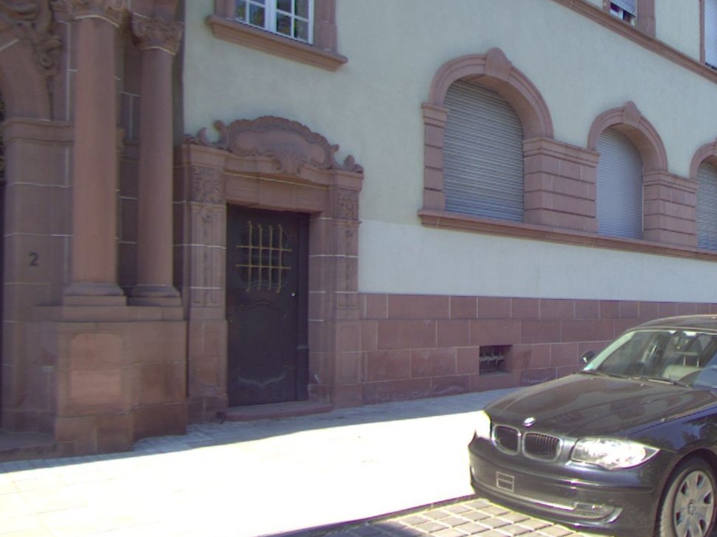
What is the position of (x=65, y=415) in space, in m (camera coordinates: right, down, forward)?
(-2.50, 1.24, 6.73)

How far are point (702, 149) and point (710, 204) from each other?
1.66m

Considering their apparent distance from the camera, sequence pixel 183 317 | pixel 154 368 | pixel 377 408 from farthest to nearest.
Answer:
1. pixel 377 408
2. pixel 183 317
3. pixel 154 368

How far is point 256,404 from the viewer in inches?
353

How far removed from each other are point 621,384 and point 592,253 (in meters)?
8.70

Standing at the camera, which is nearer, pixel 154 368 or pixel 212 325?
pixel 154 368

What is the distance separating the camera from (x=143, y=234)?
773cm

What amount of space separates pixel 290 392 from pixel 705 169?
1225 cm

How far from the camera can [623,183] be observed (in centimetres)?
1437

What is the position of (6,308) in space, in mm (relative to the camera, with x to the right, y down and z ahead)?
(-3320, 379, 7547)

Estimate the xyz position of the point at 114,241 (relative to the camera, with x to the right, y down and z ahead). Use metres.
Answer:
(-2.20, -0.23, 7.12)

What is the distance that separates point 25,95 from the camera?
7.43 m

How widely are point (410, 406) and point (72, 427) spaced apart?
13.2 feet

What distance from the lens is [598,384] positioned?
4960 millimetres

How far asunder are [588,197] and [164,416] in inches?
337

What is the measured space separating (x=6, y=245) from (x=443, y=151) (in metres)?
6.15

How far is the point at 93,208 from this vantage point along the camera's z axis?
7.01 m

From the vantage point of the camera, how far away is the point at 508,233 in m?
11.6

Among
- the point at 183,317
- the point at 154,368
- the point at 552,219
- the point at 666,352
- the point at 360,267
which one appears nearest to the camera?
the point at 666,352

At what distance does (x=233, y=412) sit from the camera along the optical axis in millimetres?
8411

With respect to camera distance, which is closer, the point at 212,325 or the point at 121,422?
the point at 121,422

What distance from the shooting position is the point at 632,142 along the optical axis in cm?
1468
